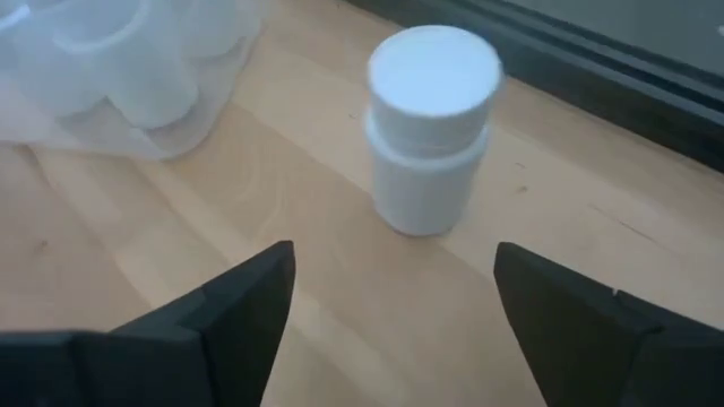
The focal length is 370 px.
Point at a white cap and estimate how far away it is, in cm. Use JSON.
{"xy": [436, 69], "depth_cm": 10.7}
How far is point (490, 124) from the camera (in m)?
0.179
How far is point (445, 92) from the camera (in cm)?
10.2
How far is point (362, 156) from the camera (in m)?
0.177
